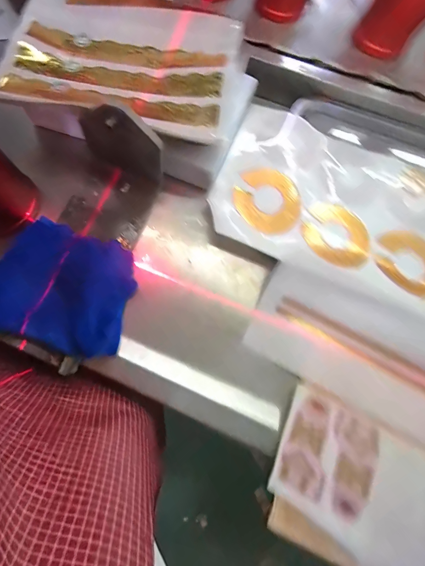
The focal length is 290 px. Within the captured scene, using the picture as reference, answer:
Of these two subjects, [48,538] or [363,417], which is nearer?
[48,538]

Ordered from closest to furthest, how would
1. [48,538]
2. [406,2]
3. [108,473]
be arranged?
[48,538]
[108,473]
[406,2]

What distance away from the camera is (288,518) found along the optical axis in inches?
13.08

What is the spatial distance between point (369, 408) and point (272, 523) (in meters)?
0.148

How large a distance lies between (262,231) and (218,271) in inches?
2.87

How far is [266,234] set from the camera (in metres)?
0.354

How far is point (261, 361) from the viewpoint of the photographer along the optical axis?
36.5 centimetres

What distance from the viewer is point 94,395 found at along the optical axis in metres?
0.328

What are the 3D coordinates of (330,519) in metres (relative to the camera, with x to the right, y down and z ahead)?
(0.101, 0.207, 0.332)

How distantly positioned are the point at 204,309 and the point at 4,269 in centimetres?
23.3

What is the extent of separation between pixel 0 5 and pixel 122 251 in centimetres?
42.7

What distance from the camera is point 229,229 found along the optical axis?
1.121 ft

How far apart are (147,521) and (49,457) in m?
0.080

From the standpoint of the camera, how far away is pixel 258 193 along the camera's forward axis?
1.187ft

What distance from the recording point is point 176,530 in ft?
3.193

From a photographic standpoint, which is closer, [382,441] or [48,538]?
[48,538]

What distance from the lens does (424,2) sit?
1.200ft

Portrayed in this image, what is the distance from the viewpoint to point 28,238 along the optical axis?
0.289 meters

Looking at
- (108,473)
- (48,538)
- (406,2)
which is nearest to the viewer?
(48,538)

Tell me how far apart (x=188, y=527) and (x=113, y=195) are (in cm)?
102.1

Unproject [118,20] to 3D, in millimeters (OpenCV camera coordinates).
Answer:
(-135, -381, 329)

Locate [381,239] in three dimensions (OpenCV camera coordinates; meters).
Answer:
(0.213, -0.066, 0.403)
